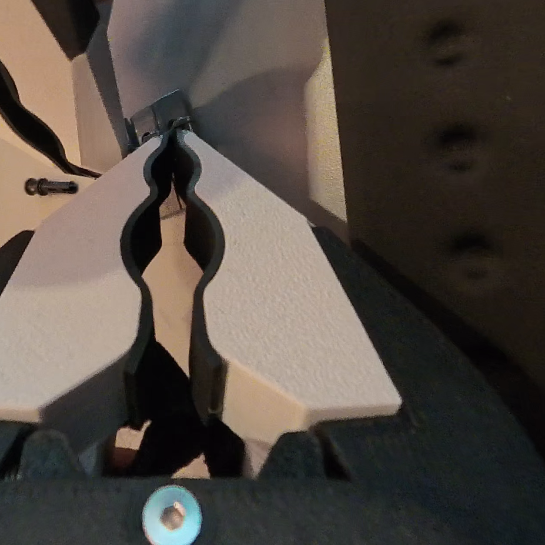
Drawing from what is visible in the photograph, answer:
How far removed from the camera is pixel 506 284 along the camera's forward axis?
105 millimetres

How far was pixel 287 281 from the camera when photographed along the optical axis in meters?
0.09

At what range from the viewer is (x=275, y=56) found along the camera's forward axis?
13.4cm

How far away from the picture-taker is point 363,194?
11.7 centimetres

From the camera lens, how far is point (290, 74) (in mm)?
133

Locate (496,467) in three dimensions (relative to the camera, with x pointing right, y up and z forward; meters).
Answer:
(0.025, -0.022, 0.069)

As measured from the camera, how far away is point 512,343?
0.349ft

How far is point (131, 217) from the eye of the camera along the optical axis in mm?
94

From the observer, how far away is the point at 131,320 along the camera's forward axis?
75mm

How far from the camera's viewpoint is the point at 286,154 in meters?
0.14
